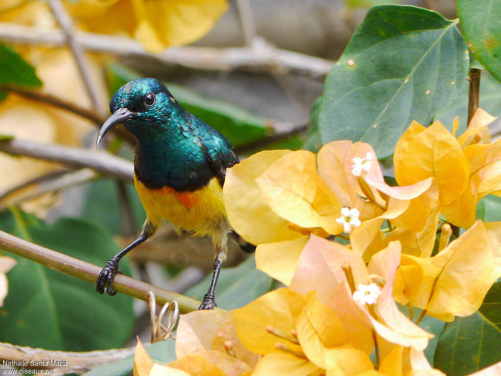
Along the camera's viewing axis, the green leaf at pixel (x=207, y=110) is 39.0 centimetres out.
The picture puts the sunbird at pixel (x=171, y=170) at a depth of 27.8 centimetres.
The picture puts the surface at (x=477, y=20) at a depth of 20.1 centimetres.
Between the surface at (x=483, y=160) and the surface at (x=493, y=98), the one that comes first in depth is the surface at (x=483, y=160).
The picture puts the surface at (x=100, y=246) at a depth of 34.0 centimetres.
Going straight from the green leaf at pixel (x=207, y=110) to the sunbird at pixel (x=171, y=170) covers 11.6 centimetres.
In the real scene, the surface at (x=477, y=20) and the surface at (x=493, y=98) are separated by 9.5 centimetres, point to point.
